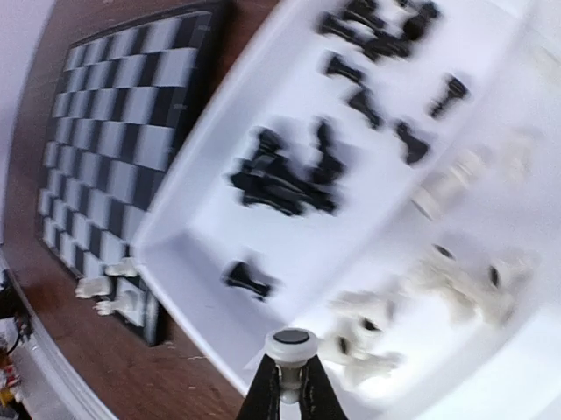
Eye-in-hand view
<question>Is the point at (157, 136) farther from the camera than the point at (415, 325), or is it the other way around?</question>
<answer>The farther one is the point at (157, 136).</answer>
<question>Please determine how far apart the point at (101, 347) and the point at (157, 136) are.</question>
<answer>My estimate is 25.4 cm.</answer>
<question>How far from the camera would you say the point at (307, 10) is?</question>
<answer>Its depth is about 14.2 cm.</answer>
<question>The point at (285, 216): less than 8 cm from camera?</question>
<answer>no</answer>
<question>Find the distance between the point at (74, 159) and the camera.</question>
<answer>Around 26.3 cm.</answer>
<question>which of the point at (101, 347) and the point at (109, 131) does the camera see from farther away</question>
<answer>Probably the point at (101, 347).</answer>
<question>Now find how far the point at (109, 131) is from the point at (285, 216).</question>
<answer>Roughly 18.7 cm in a straight line.</answer>
